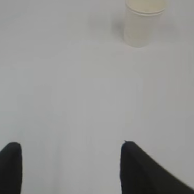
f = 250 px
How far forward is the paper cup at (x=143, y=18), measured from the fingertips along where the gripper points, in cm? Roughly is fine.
38
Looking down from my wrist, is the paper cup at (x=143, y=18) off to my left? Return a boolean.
false
